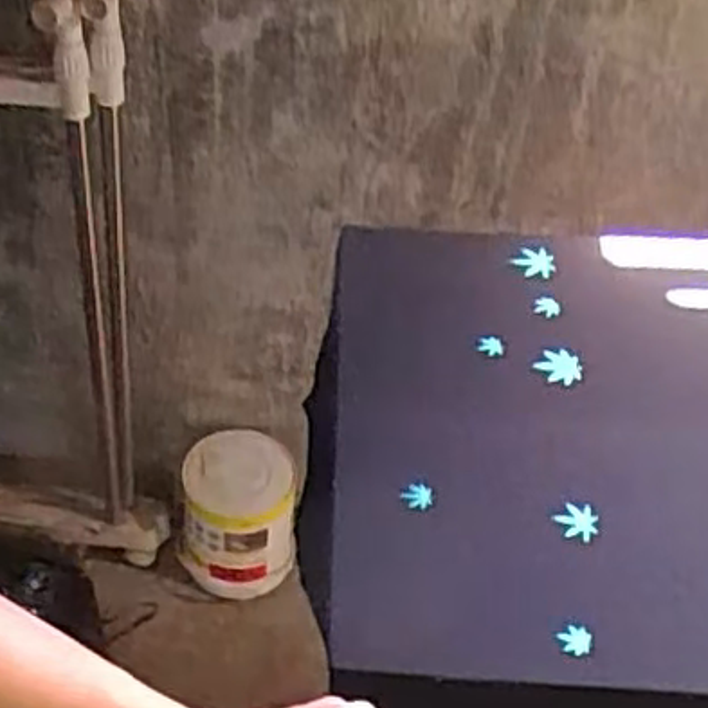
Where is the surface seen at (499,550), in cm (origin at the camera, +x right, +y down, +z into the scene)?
(9.6, 13.0, 74.9)

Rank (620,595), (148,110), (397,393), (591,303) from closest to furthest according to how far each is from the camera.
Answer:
(620,595), (397,393), (591,303), (148,110)

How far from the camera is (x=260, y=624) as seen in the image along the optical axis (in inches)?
67.86

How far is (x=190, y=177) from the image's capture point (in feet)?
4.58

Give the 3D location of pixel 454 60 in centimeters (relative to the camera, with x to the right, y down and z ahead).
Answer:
(11.2, -33.5, 134.1)

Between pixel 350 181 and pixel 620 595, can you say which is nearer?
pixel 620 595

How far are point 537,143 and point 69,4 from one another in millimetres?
592

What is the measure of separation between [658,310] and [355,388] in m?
0.28

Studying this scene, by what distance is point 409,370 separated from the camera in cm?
85.0

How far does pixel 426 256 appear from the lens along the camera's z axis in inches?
37.73

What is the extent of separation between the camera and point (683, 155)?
144.2 cm

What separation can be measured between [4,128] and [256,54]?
296mm

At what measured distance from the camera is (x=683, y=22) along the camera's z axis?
4.369ft

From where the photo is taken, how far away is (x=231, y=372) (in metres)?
1.64

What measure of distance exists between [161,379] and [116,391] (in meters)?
0.07

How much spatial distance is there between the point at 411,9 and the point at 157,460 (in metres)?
0.83

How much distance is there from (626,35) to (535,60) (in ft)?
0.32

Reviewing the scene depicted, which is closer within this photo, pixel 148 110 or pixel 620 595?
pixel 620 595

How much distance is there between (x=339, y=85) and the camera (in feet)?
4.35

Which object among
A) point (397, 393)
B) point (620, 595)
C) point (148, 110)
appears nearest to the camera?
point (620, 595)

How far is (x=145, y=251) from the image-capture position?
1.48 metres

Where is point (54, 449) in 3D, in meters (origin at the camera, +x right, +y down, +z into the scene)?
(-0.464, 0.148, 1.702)
